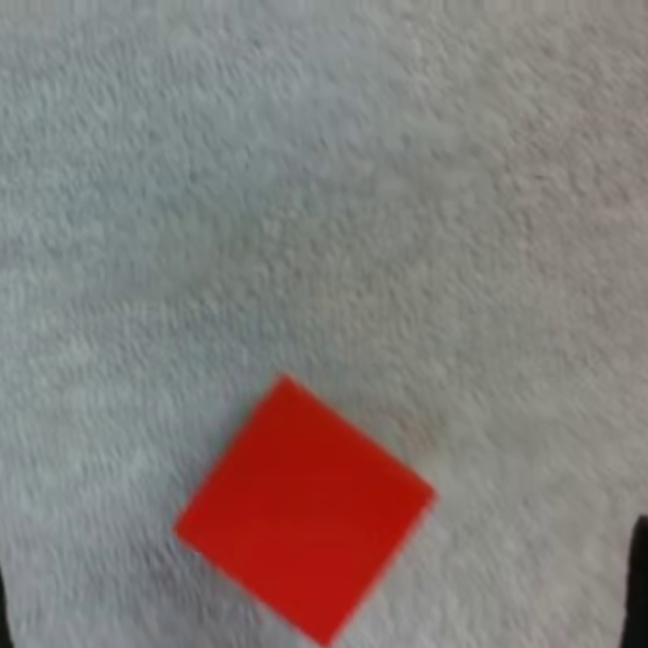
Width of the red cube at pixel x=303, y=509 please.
40 millimeters

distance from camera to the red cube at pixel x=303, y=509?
194 millimeters

